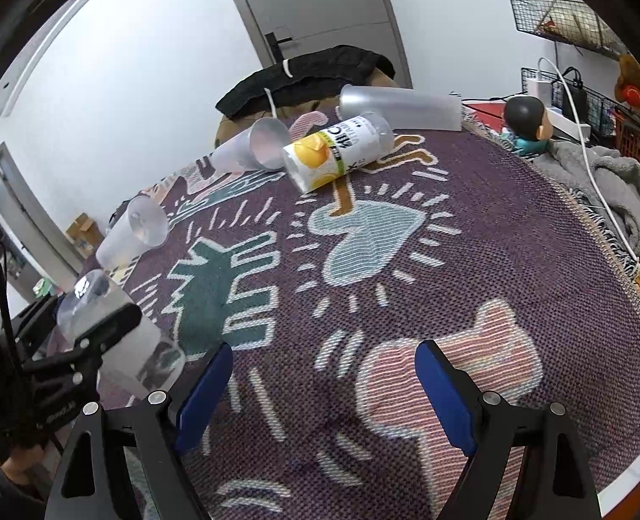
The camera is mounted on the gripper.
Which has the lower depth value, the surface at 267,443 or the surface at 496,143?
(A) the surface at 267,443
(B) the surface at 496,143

(A) the surface at 267,443

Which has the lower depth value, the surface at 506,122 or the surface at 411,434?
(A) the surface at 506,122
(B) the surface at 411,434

(B) the surface at 411,434

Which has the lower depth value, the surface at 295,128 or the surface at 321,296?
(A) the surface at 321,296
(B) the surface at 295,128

(A) the surface at 321,296

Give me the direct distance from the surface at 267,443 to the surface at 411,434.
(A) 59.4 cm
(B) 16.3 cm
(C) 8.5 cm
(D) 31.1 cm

(C) 8.5 cm

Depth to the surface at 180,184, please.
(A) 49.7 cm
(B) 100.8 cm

(A) 49.7 cm

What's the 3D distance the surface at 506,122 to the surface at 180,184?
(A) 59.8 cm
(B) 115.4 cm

(A) 59.8 cm

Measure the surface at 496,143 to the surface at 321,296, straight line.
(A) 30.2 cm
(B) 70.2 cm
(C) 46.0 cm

(A) 30.2 cm

